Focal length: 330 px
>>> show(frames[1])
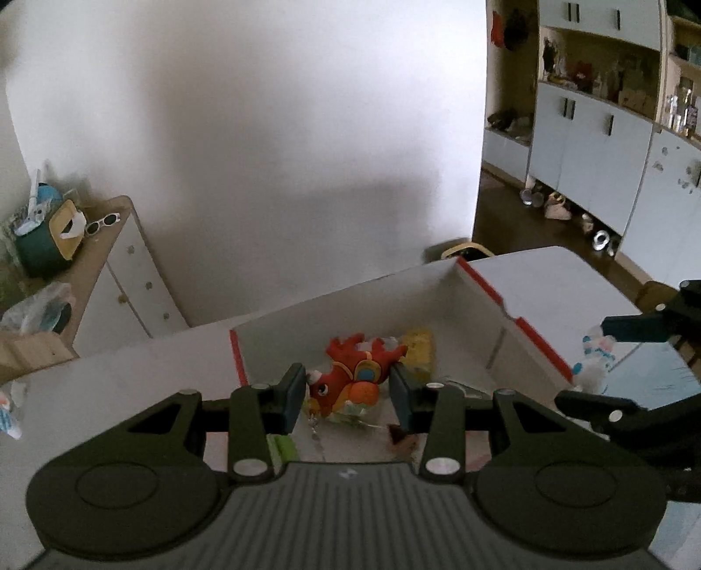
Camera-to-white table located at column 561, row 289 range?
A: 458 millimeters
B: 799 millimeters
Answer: A
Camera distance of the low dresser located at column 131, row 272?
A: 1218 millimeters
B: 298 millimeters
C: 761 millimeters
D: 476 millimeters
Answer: C
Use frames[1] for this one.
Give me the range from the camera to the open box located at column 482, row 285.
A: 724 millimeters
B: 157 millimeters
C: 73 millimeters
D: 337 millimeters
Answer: D
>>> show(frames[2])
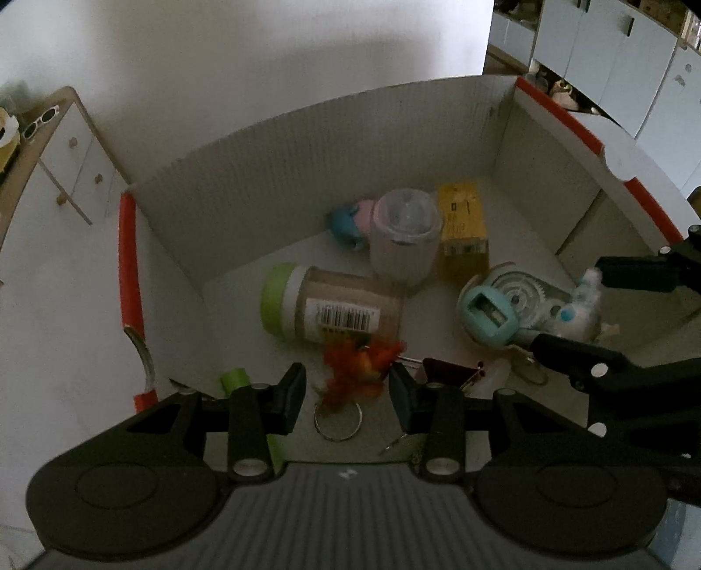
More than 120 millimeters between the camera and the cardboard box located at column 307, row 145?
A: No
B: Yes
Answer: B
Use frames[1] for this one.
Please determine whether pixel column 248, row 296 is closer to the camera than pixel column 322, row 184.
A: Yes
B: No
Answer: B
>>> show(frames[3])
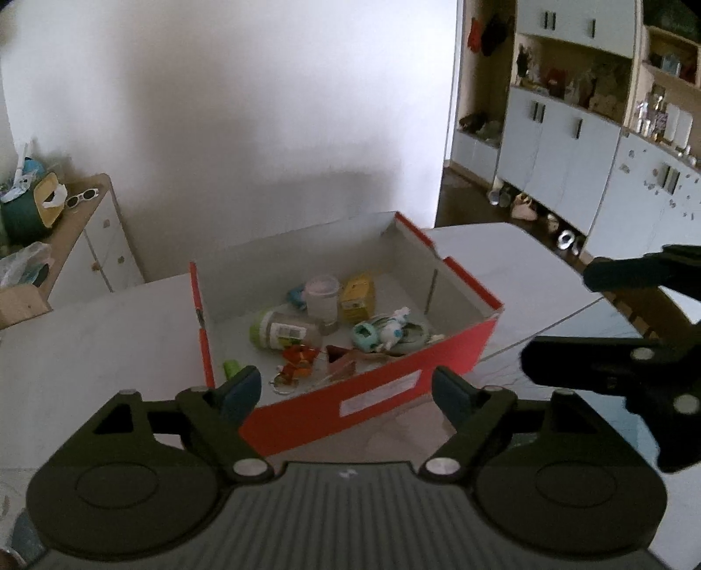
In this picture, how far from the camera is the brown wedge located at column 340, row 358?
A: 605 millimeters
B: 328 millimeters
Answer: B
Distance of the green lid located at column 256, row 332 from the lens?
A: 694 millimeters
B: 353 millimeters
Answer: B
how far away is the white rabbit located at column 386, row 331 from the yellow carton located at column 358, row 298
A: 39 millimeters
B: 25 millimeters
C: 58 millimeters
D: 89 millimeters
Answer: C
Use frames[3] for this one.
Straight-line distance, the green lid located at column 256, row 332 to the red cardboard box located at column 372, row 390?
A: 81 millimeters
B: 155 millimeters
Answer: B
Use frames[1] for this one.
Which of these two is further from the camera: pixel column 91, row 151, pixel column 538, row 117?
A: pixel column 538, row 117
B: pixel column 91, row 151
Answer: A
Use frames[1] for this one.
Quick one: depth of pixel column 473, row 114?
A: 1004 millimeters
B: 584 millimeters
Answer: A
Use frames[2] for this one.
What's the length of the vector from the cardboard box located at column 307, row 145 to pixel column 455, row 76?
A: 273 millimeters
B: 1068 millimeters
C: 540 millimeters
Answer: B
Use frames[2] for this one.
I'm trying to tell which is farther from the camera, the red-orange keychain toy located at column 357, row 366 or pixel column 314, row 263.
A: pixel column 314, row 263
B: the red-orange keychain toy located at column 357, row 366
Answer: A
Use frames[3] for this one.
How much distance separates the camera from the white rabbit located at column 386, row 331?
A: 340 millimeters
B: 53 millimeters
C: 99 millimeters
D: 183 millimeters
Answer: A
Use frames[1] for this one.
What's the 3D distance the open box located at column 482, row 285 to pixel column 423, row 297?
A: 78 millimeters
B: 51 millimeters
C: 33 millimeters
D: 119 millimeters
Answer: A
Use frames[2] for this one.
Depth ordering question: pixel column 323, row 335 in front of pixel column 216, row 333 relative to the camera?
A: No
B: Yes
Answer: B
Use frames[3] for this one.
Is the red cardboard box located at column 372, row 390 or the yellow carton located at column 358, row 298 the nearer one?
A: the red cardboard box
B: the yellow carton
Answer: A
